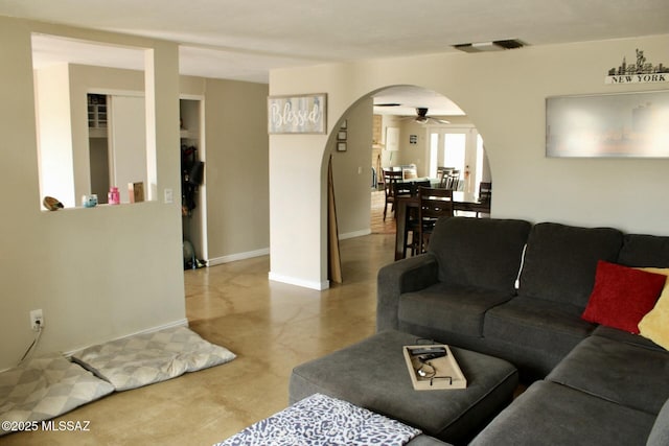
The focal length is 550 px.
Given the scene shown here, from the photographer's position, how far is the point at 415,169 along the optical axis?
46.4 ft

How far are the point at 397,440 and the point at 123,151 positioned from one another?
490 cm

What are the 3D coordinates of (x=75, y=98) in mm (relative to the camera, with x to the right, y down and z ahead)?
(-2536, -1219, 5395)

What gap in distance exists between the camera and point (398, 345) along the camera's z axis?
300 centimetres

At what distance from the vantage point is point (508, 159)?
422cm

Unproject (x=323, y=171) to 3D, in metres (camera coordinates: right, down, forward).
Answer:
(-0.11, -0.51, 5.49)

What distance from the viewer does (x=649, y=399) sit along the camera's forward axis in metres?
2.28

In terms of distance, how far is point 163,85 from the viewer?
4133 mm

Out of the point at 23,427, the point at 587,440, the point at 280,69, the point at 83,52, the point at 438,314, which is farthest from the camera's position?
the point at 280,69

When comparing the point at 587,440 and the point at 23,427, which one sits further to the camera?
the point at 23,427

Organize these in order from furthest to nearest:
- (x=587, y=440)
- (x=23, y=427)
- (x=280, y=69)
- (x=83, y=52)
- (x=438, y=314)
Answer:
(x=280, y=69) > (x=83, y=52) > (x=438, y=314) > (x=23, y=427) > (x=587, y=440)

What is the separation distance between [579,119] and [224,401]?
3.01m

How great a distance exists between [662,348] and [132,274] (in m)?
3.47

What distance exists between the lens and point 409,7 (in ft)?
9.51

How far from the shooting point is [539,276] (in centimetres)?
371

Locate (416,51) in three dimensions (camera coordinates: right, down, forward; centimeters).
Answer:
(65, -137, 438)

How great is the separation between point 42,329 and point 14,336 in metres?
0.18

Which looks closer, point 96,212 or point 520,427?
point 520,427

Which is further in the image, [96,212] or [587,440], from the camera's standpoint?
[96,212]

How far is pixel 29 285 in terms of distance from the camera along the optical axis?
357 centimetres

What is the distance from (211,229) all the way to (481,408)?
4.80m

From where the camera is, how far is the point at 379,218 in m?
10.5

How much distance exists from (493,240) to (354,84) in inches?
80.3
